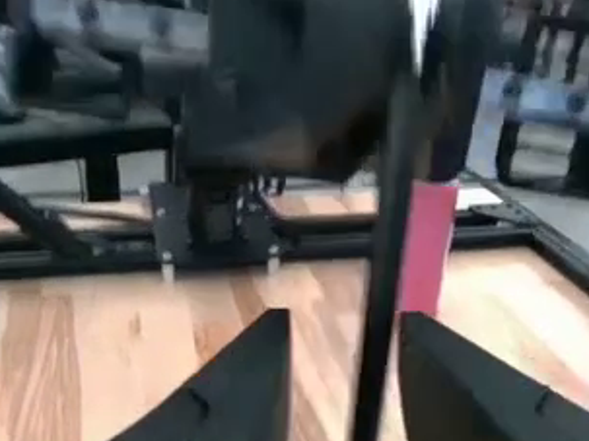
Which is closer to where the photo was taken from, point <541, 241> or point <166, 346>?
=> The closer one is point <166, 346>.
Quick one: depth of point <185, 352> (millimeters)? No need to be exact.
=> It's 521 millimeters away.
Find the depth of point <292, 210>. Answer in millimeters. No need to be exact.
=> The camera is 793 millimeters from point <292, 210>.
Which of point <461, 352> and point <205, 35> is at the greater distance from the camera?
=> Point <205, 35> is more distant.
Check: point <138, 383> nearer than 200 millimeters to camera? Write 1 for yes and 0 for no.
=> 0
